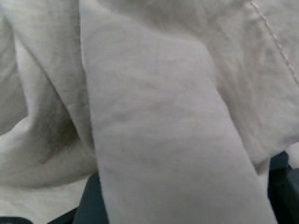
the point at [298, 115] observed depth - 0.075 m
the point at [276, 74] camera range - 0.075 m
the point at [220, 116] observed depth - 0.061 m
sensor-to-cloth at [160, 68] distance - 0.064 m
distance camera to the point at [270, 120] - 0.076 m
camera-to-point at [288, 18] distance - 0.075 m
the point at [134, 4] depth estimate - 0.071 m
